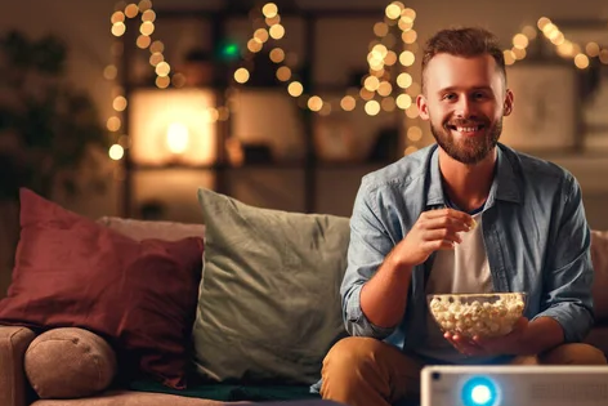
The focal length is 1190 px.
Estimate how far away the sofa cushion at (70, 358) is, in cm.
276.6
